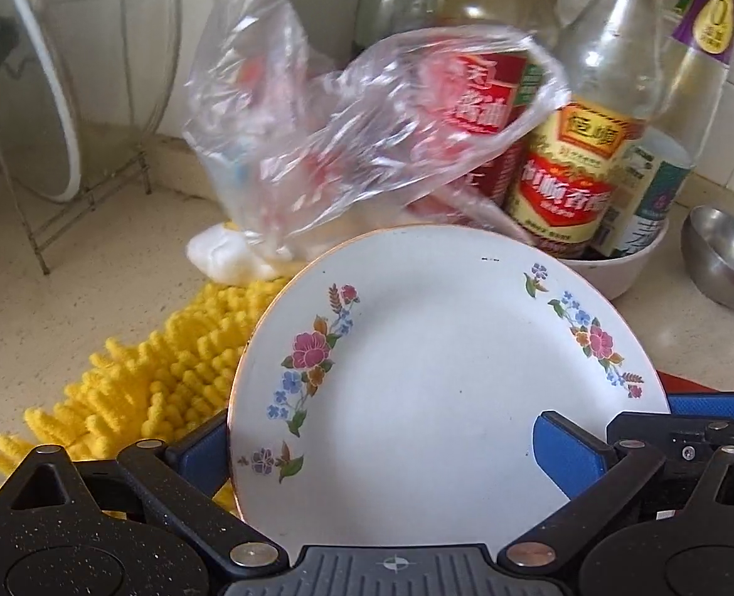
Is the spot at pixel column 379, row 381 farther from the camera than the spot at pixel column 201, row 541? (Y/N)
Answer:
Y.
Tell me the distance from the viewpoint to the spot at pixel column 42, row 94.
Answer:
25.1 centimeters.
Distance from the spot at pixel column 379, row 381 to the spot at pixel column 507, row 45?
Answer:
13.2 centimeters.
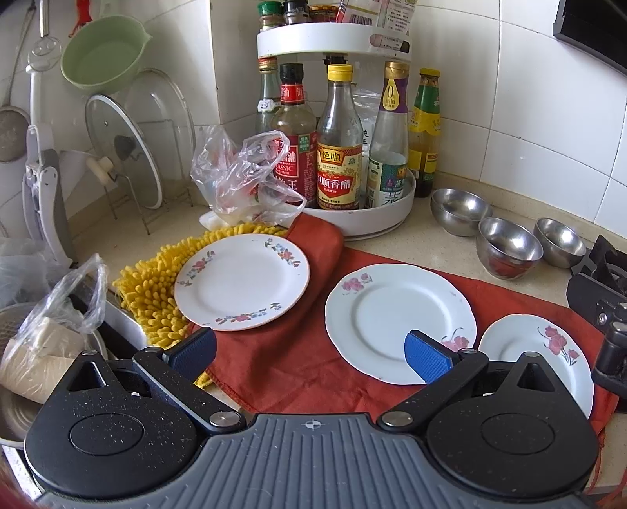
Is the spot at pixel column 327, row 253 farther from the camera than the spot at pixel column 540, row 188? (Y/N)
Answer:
N.
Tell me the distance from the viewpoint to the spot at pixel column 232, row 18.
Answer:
35.8 centimeters.
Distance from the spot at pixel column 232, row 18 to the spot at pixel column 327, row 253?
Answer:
44.3 centimeters.
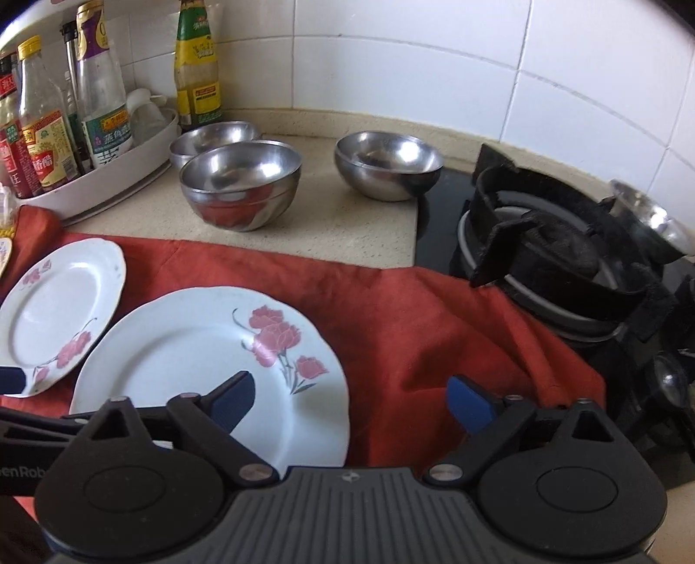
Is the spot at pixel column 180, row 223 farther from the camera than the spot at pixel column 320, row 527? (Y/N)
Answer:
Y.
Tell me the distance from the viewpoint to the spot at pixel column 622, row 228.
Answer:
25.7 centimeters.
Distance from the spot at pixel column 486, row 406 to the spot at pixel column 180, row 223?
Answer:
31.7 centimeters.
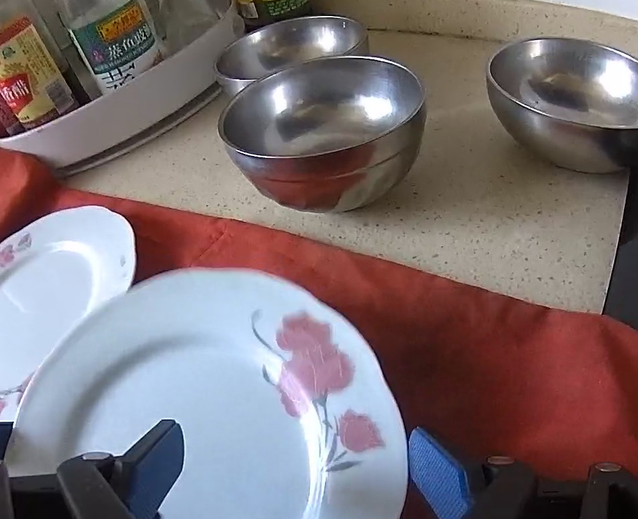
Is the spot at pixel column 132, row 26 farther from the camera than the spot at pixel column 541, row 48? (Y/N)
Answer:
Y.
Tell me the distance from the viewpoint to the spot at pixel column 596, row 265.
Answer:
22.0 centimeters.
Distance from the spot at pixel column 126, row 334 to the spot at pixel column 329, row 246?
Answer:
11.3 centimeters.
